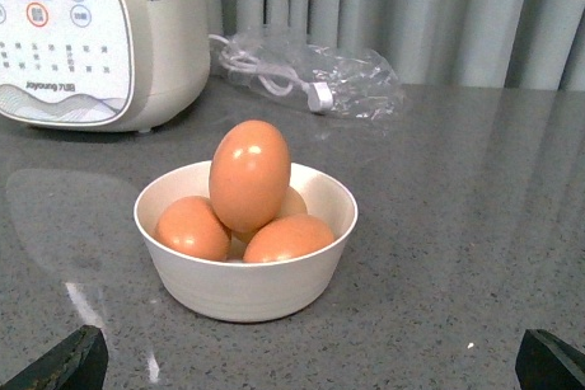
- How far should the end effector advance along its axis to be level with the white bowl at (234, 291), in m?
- 0.115 meters
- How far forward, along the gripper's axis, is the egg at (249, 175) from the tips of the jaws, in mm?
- 158 millimeters
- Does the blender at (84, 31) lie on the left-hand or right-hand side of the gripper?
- left
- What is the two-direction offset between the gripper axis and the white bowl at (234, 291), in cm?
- left 2.1 centimeters and down 7.4 centimeters
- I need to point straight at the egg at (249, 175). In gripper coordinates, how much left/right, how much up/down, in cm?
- left 1.5 centimeters and down 3.5 centimeters
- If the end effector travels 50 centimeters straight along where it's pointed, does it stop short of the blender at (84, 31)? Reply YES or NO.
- NO
